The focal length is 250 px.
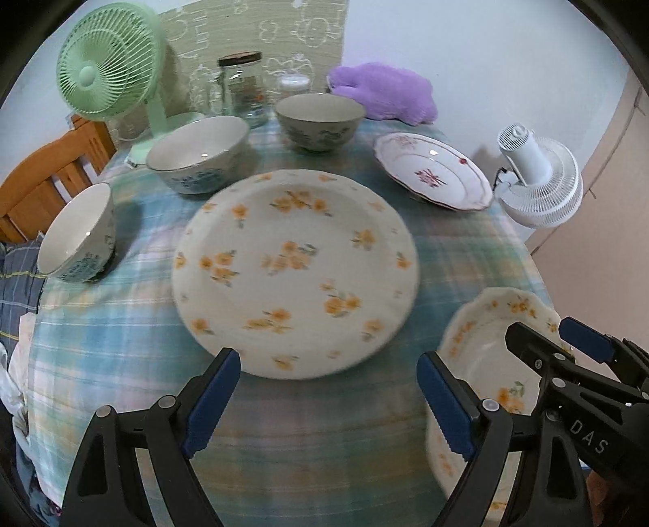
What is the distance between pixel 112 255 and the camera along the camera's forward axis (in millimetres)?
205

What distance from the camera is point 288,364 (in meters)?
0.150

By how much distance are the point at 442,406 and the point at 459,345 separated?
11.0cm

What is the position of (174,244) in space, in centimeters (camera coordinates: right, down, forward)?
(-16.1, -4.0, 22.5)

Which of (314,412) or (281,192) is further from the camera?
(281,192)

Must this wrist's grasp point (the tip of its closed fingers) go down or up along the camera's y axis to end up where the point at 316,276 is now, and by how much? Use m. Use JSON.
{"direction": "up", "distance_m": 0.040}

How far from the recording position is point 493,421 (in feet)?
0.186

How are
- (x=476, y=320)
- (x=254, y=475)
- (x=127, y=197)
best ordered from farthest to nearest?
(x=127, y=197) > (x=476, y=320) > (x=254, y=475)

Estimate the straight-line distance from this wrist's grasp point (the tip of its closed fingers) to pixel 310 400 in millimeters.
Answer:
64

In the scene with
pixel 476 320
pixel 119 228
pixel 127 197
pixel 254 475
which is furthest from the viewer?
pixel 127 197

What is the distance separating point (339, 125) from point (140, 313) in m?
0.293

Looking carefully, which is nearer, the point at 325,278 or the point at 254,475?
the point at 254,475

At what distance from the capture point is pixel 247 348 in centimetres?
15.3

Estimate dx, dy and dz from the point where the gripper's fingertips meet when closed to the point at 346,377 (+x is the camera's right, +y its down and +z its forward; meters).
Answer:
(0.015, 0.036, 0.047)

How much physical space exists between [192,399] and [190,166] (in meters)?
0.211

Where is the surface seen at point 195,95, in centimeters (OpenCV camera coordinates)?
(-27.4, -39.1, 35.7)

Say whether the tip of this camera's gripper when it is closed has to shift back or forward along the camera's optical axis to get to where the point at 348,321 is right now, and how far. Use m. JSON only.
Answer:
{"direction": "forward", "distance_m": 0.042}

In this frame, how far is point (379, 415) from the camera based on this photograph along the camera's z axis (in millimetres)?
164

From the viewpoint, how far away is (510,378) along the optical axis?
0.177 m

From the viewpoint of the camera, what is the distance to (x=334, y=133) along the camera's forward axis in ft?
0.857

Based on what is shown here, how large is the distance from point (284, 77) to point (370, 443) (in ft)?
1.757

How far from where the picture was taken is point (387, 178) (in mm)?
299

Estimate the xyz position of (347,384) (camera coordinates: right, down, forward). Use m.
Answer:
(0.015, 0.075, 0.175)

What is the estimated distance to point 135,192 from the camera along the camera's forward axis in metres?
0.267

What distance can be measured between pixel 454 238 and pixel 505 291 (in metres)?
0.094
